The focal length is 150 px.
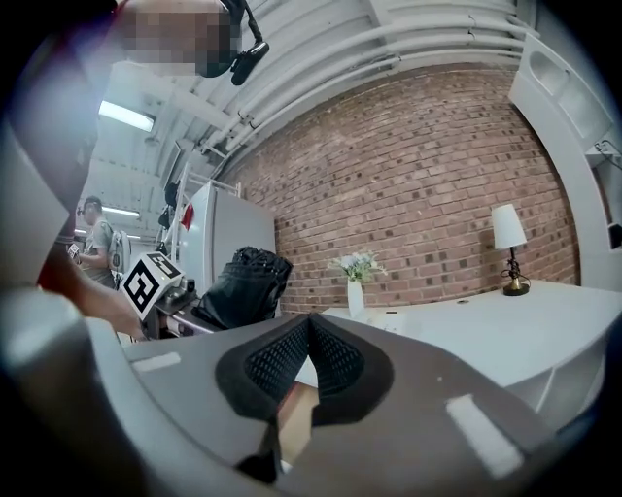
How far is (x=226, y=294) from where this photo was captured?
169mm

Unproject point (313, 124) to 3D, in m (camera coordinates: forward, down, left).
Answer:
(1.123, -1.103, -0.016)

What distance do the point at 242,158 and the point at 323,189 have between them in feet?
4.819

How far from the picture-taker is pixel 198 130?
4.600 feet

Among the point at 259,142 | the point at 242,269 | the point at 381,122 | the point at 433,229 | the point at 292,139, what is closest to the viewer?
the point at 242,269

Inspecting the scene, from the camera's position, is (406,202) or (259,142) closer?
(406,202)

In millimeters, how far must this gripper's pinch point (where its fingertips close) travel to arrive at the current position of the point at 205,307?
158

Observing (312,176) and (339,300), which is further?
(312,176)

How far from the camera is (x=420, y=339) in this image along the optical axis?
34.3cm

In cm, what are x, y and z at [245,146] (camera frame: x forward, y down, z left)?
(159.5, -128.3, 85.5)

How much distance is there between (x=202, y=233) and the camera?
2.122 feet

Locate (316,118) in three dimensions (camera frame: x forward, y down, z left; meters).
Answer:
(1.113, -1.170, -0.044)

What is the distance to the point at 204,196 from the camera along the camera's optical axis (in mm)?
688

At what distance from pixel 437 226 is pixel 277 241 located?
110.9 centimetres

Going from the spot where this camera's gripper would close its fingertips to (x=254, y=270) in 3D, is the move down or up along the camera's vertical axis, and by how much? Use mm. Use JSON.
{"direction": "up", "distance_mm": 21}

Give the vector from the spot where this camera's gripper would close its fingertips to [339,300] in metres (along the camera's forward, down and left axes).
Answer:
(0.778, 0.296, -0.183)

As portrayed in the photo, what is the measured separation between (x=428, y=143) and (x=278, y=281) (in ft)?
3.643

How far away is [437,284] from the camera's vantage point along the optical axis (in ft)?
1.984

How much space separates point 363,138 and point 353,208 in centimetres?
53.5

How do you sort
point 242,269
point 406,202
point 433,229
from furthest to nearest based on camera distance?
point 406,202
point 433,229
point 242,269

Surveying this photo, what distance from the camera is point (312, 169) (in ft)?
3.542

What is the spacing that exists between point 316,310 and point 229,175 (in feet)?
6.936

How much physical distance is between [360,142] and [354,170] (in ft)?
0.773

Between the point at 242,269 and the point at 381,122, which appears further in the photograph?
the point at 381,122

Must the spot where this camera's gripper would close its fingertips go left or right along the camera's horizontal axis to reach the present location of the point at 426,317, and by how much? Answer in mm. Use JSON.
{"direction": "right", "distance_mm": 468}

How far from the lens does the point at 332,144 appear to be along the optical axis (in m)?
1.001

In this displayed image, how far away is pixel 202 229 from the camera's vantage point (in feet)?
2.135
